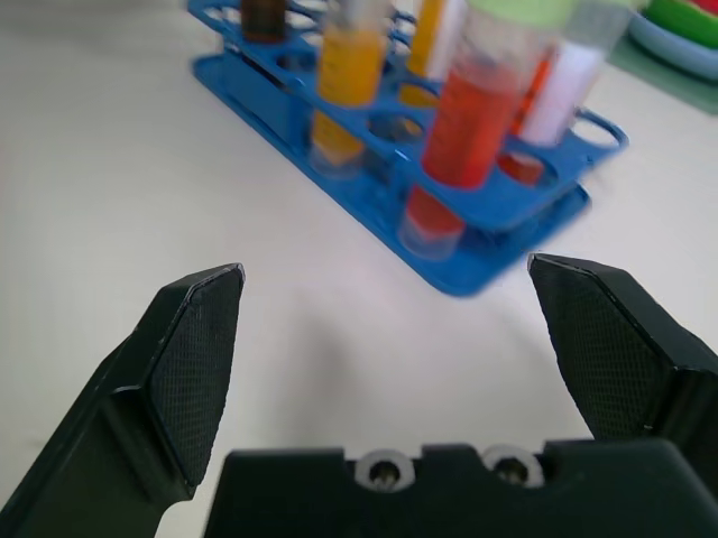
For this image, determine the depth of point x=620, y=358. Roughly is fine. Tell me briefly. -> 7 cm, roughly.
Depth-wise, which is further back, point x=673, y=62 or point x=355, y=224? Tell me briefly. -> The farther one is point x=673, y=62.
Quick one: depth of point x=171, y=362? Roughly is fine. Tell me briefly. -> Estimated at 7 cm.
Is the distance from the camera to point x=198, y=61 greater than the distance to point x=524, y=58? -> Yes.
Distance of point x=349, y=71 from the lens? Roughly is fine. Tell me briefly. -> Depth: 20 cm.
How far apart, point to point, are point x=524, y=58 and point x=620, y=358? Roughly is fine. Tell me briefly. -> 11 cm or so.
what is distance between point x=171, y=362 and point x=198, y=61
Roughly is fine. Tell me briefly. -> About 29 cm, straight-line.
